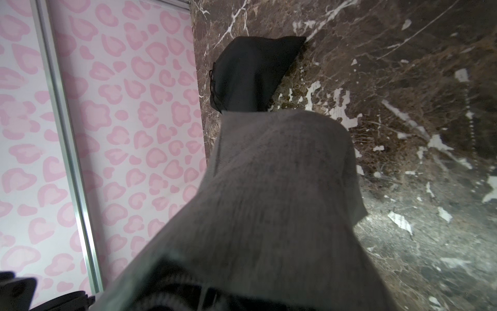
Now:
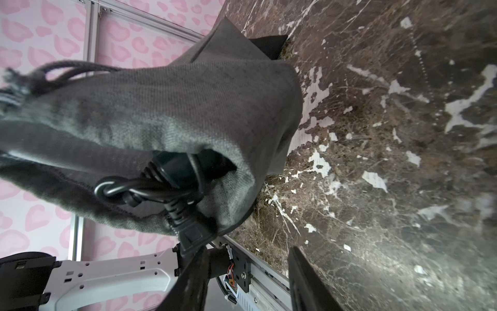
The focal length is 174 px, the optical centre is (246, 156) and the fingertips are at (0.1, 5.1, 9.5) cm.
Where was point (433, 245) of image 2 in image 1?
[450, 286]
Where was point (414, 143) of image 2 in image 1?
[448, 202]
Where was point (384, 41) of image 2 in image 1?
[431, 88]
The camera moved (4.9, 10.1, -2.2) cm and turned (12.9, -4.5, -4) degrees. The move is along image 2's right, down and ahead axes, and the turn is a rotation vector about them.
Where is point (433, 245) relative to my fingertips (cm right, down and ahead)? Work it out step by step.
In image 1: (450, 286)
Lens distortion: small
Without the rotation = (450, 286) rotated by (-12.9, 4.5, 4) degrees = (536, 408)
Disparity in y = 408 - 245 = 163 px
Pixels from centre = 408 - 156 = 252 px
Depth = (focal length · move down - pixels from centre · move ahead) / disparity = (174 · 10.1 - 252 · (-2.2)) / 163 = (1757.4 - (-554.4)) / 163 = 2311.8 / 163 = 14.2 cm
Right of the camera ≈ 15.3 cm
Down from the camera ≈ 6.8 cm
From the fingertips = (right, down, depth) - fingertips = (15.3, 6.8, 14.2) - (0.1, 5.1, 9.5) = (15.2, 1.7, 4.7) cm
Is that point where the fingertips would close? no
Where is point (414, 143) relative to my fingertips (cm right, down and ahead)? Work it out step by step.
In image 1: (448, 202)
Lens distortion: small
Without the rotation = (448, 202) rotated by (-12.9, 4.5, 4) degrees = (503, 274)
Disparity in y = 274 - 143 = 131 px
Pixels from centre = 274 - 156 = 118 px
Depth = (focal length · move down - pixels from centre · move ahead) / disparity = (174 · 10.1 - 118 · (-2.2)) / 131 = (1757.4 - (-259.6)) / 131 = 2017 / 131 = 15.4 cm
Right of the camera ≈ 14.9 cm
Down from the camera ≈ -1.0 cm
From the fingertips = (right, down, depth) - fingertips = (14.9, -1.0, 15.4) - (0.1, 5.1, 9.5) = (14.8, -6.1, 5.9) cm
Is that point where the fingertips would close? no
